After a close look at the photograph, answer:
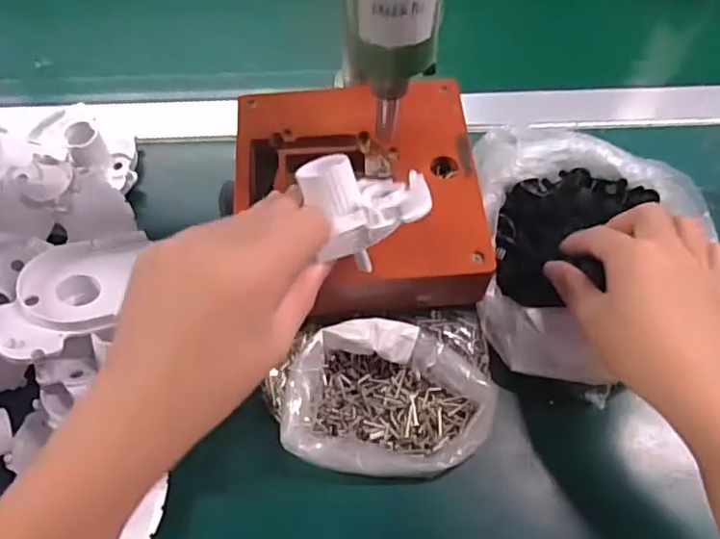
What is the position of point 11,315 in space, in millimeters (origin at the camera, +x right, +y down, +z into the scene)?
(-192, 25, 333)

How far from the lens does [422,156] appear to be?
1.265 ft

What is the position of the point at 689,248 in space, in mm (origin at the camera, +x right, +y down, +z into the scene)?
(175, -11, 322)

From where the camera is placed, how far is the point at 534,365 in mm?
365

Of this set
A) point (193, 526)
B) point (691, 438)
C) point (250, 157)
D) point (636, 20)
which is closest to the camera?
point (691, 438)

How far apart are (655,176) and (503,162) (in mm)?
108

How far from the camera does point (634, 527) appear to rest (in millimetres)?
352

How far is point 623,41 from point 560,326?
41.4 cm

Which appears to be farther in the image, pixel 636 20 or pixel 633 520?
pixel 636 20

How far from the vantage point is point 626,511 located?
1.169 feet

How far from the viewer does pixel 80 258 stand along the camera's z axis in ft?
1.206

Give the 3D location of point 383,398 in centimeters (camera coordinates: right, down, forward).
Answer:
(1.5, 8.1, 37.8)

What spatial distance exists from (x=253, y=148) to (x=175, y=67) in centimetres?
172.6

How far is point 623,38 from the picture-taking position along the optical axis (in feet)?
2.052

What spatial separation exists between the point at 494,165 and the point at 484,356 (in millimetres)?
134

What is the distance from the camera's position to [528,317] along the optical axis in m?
0.363

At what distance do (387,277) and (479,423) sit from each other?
102 millimetres

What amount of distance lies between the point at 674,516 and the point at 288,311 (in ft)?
0.880

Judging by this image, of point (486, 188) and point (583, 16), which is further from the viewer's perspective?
point (583, 16)

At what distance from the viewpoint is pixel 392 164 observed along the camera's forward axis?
0.390m

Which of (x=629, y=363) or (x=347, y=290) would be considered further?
(x=347, y=290)

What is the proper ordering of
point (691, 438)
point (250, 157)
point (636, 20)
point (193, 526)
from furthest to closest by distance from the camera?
point (636, 20)
point (250, 157)
point (193, 526)
point (691, 438)

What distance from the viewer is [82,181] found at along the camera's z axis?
417mm
